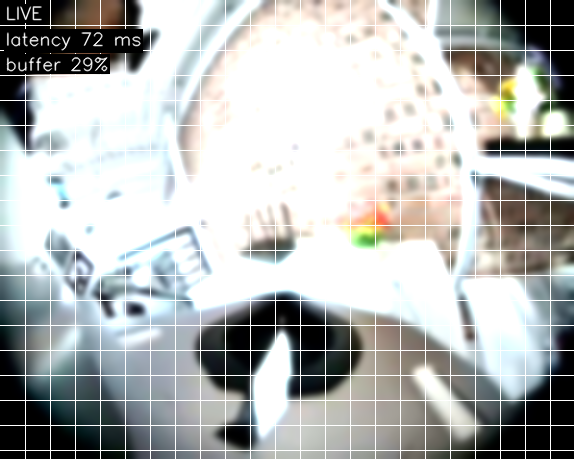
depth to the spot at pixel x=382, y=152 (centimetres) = 36
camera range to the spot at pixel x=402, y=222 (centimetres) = 39
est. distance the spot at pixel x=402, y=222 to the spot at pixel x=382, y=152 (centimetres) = 25
